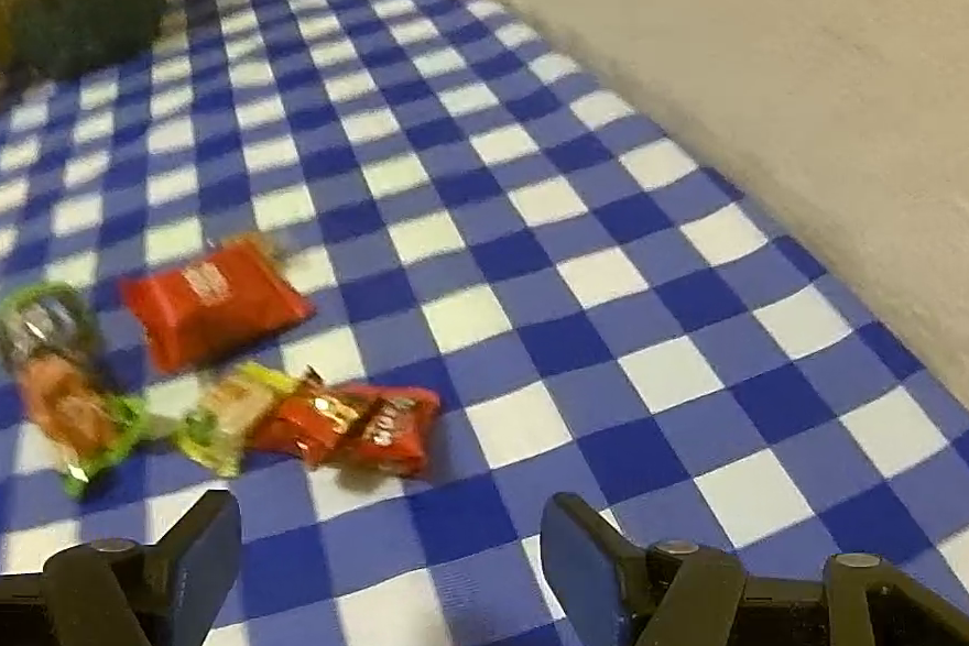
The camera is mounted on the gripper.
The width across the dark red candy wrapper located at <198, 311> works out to 3.8 cm.
